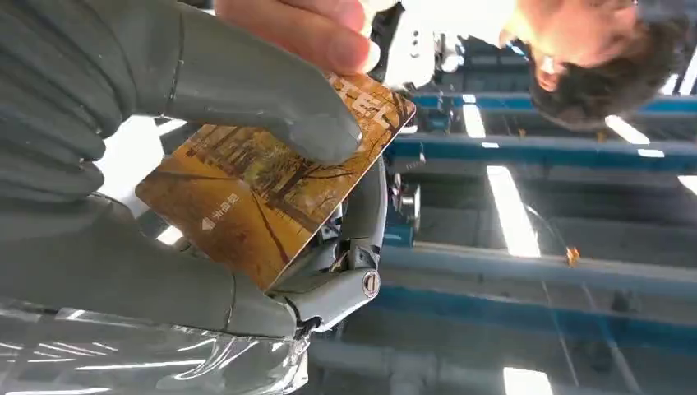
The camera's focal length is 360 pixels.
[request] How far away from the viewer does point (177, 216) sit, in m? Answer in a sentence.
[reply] Point (177, 216) is at a depth of 0.114 metres.
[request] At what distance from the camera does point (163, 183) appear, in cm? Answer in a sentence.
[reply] Measured from the camera, point (163, 183) is 11.9 centimetres away.
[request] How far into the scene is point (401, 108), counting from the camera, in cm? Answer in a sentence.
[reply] In camera coordinates, point (401, 108) has a depth of 13.4 centimetres.
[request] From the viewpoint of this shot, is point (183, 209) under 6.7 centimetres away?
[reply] no
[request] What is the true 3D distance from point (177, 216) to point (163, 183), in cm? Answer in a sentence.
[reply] The vector from point (177, 216) to point (163, 183) has a length of 1.4 centimetres.
